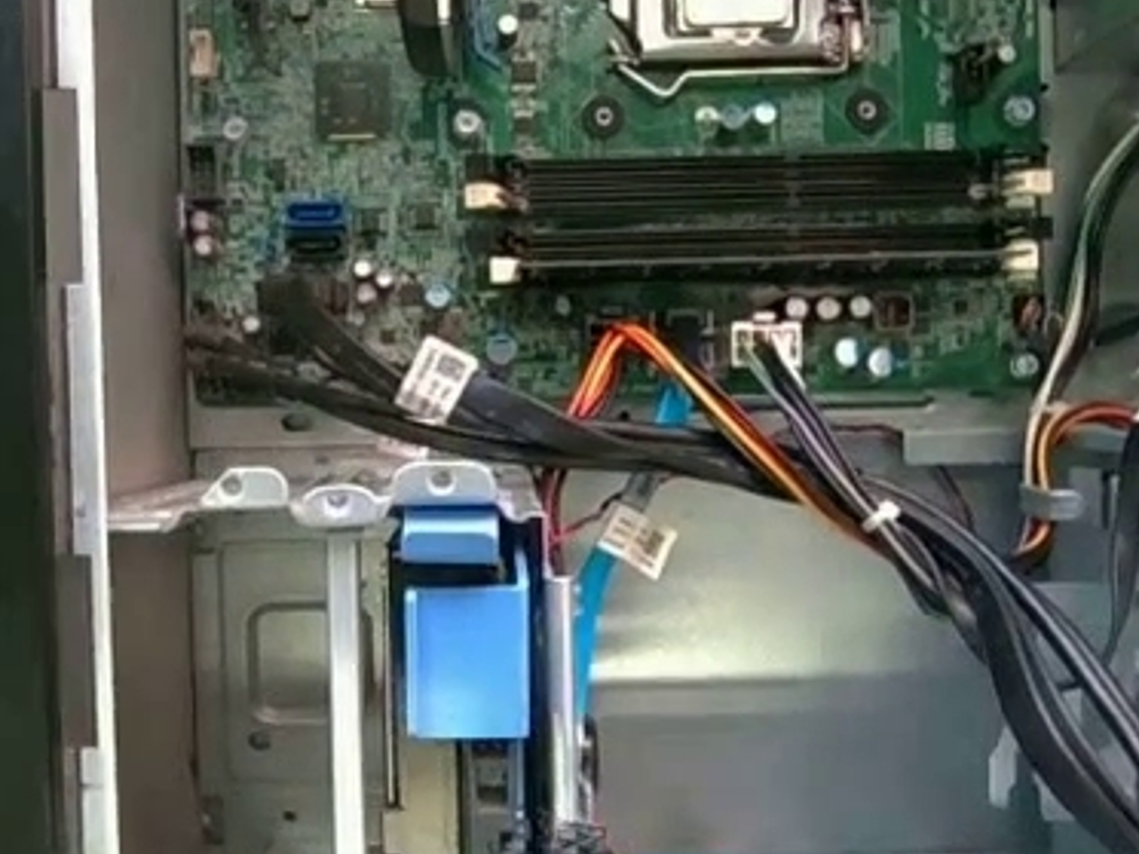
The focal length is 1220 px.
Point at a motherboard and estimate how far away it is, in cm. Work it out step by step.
Position in the image: (607, 4)
Edge pixels: (185, 42), (1039, 42)
Size in pixels = 1039 - 185 = 854 px
Physical size ≈ 24.4 cm
Depth = focal length · physical size / size in pixels = 1220 · 24.4 / 854 = 34.9 cm
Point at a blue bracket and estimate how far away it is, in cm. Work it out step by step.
Position in the image: (466, 625)
Edge pixels: (465, 509), (465, 739)
Size in pixels = 739 - 509 = 230 px
Physical size ≈ 4.0 cm
Depth = focal length · physical size / size in pixels = 1220 · 4.0 / 230 = 21.2 cm
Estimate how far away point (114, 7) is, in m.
0.28
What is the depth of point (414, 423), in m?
0.29
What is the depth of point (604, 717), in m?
0.37
